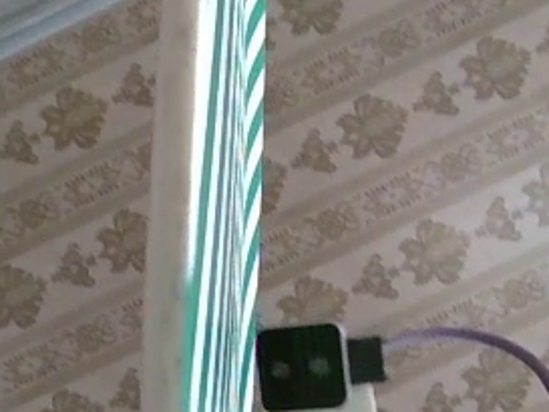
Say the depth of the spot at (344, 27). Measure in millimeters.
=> ~853 millimeters
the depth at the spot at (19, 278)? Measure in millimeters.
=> ~771 millimeters
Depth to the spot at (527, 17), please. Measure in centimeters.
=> ~87.3 centimeters
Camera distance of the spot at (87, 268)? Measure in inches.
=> ~30.7 inches
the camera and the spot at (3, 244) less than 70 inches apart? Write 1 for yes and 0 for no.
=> 1
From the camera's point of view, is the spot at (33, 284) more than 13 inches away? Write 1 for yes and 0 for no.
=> 1
